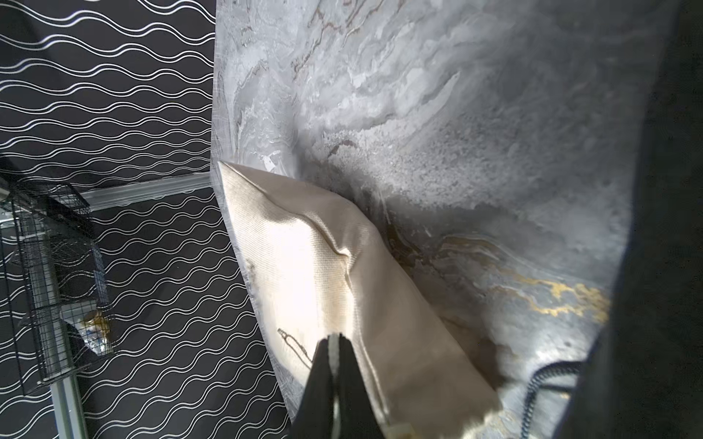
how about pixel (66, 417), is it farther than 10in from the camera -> yep
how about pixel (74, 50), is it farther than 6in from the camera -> yep
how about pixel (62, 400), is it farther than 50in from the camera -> nope
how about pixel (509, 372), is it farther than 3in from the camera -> yep
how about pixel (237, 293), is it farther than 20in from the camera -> yep
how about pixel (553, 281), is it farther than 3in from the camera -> yep
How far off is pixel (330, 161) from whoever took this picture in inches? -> Approximately 8.2in.
